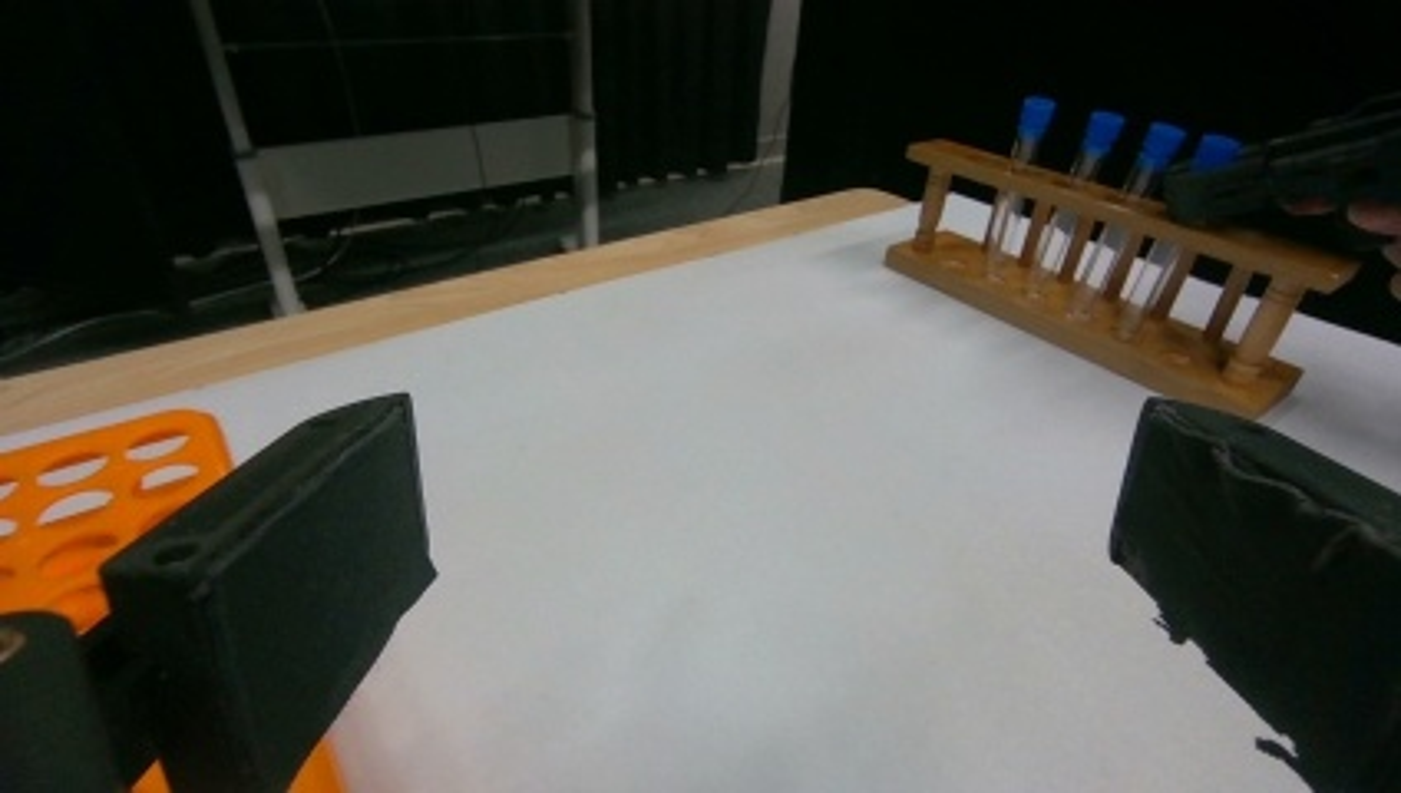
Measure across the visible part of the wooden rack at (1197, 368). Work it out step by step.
True span ≈ 21.4 cm
Opposite edges: (920, 228), (1279, 333)
Apparent span = √((1279 − 920)² + (333 − 228)²) = 374 px
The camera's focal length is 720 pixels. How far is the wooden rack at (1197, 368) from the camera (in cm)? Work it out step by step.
Depth = focal length × true span ÷ apparent span = 720 × 21.4 ÷ 374 = 41.2 cm
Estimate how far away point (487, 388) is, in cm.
36.1
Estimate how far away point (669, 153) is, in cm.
248.7
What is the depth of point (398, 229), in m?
2.110
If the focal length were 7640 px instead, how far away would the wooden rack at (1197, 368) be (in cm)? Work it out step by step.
Depth = focal length × true span ÷ apparent span = 7640 × 21.4 ÷ 374 = 437.2 cm
